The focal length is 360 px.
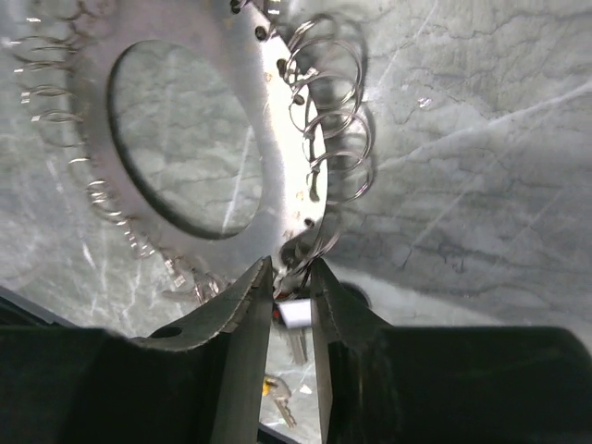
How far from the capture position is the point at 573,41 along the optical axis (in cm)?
8.5

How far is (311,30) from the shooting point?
0.111m

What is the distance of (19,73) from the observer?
18.6 centimetres

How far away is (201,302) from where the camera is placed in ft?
0.723

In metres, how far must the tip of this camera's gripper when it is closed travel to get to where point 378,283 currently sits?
0.037

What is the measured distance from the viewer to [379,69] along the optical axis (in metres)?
0.108

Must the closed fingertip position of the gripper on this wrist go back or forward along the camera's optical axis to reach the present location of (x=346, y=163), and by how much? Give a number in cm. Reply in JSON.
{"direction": "back", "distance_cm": 2.1}

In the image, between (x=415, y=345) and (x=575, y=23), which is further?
(x=575, y=23)

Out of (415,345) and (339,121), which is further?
(339,121)

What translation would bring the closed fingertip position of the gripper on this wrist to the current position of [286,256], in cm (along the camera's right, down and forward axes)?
(-0.2, -0.3, 1.0)

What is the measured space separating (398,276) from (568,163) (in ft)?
0.226

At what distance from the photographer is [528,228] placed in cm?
11.2

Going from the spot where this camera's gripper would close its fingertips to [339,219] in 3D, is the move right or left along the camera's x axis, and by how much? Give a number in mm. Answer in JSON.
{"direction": "right", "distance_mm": 20}

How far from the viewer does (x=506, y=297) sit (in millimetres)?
127

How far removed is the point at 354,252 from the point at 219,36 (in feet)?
0.306

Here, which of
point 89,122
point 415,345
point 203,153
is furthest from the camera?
point 89,122

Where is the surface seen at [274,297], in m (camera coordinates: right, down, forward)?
(-0.014, 0.037, 0.172)

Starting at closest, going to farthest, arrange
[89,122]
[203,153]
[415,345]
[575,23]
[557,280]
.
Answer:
[415,345] → [575,23] → [557,280] → [203,153] → [89,122]

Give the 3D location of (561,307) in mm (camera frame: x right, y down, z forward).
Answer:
(86, 29, 120)

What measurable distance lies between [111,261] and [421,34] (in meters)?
0.235

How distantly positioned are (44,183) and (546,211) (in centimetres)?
27.3

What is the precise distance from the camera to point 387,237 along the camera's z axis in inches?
5.39

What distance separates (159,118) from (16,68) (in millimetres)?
95

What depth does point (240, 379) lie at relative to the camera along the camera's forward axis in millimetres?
96

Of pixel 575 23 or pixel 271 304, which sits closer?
pixel 575 23

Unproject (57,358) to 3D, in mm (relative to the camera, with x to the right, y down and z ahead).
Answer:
(-22, 13, 33)

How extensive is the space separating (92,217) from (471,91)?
8.80 inches
